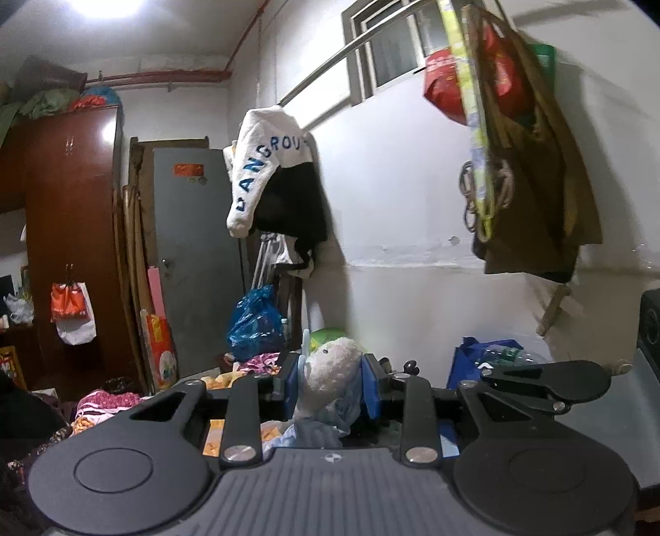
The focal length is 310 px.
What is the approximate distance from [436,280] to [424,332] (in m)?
0.191

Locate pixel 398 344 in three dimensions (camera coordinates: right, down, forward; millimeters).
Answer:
(261, 195, 1138)

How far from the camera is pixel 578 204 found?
1.342ft

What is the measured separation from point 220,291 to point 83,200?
1425mm

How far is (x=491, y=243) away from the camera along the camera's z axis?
518 millimetres

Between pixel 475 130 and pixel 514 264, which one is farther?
pixel 514 264

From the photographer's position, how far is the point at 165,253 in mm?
2272

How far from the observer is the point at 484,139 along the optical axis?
452mm

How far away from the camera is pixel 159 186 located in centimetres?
216.7

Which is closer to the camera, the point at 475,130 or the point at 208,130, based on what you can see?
the point at 475,130

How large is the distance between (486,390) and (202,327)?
8.789 ft

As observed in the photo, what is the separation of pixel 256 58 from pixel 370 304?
7.016 feet

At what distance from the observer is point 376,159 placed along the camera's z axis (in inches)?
42.47

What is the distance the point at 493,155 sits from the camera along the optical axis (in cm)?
45.6

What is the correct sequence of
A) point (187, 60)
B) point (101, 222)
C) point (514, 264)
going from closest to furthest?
point (514, 264) < point (101, 222) < point (187, 60)

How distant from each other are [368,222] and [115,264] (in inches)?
71.09

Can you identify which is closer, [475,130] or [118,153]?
[475,130]

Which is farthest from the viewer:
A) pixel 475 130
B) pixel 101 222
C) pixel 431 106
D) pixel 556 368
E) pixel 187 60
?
pixel 187 60

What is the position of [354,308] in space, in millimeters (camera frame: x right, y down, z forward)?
(105, 68, 1341)

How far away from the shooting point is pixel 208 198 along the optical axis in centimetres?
242.2

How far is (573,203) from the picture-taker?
0.413m

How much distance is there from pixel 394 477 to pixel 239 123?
2.793m

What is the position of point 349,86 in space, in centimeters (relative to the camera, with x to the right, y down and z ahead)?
(8.5, -89.1, 110.7)
